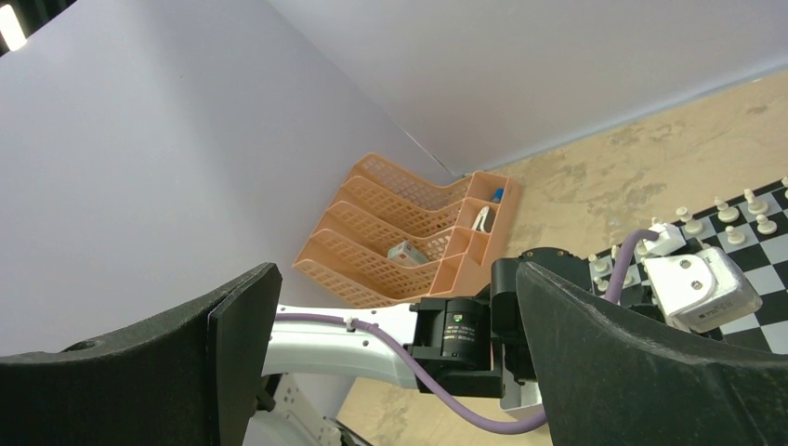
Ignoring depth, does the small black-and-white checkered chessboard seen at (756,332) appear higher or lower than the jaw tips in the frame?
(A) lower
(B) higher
A

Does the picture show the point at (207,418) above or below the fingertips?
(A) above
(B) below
B

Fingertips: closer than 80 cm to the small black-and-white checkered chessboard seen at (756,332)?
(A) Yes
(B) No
A

